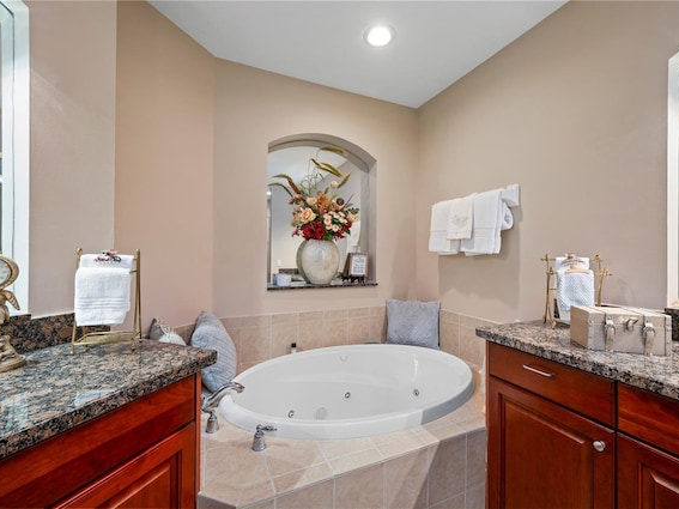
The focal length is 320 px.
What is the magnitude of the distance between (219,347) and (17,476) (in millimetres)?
1169

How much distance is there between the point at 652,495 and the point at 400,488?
779 mm

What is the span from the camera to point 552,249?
1.73m

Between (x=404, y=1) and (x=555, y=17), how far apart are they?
837 mm

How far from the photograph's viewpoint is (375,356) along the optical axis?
2382 mm

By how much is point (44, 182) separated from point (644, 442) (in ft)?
6.41

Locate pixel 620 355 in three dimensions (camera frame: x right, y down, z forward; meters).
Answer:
(0.89, 0.32, 0.99)

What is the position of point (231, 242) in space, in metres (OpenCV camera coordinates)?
(-0.74, -0.08, 2.27)

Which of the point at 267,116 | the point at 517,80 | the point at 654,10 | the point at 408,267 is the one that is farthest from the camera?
the point at 408,267

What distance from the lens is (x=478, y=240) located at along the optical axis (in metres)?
2.04

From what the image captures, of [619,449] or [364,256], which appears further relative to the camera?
[364,256]

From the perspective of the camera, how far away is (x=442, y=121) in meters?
2.59

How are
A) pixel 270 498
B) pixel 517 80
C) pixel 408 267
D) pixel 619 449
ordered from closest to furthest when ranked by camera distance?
1. pixel 619 449
2. pixel 270 498
3. pixel 517 80
4. pixel 408 267

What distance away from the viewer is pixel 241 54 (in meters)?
2.19

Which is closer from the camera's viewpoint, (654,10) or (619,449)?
(619,449)

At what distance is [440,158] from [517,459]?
2.11 meters

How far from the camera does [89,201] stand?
124 centimetres

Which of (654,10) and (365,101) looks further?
(365,101)

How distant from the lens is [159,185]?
1836mm

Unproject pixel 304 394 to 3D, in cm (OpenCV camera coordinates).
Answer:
(-23, 93, 215)

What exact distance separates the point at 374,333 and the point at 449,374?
2.43 ft

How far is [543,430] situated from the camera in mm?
1095

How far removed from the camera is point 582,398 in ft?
3.19
